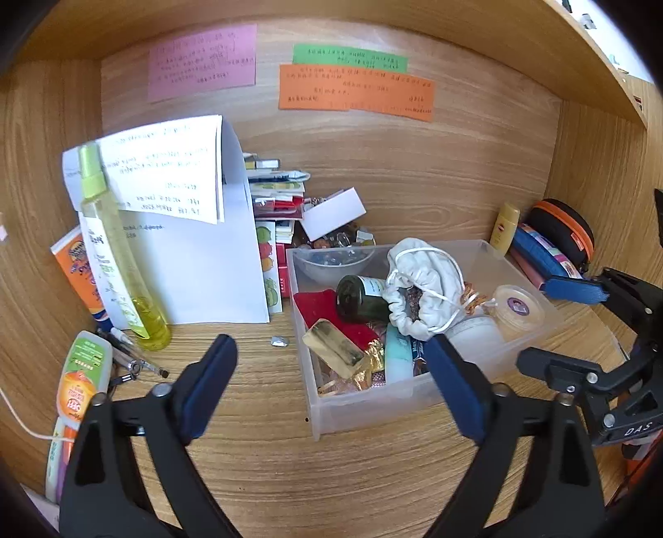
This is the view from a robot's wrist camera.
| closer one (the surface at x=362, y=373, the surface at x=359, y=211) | the surface at x=362, y=373 |
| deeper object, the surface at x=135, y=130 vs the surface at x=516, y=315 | the surface at x=516, y=315 |
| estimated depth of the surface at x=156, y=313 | 22 cm |
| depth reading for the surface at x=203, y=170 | 13 cm |
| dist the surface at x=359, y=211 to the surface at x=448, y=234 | 22 cm |
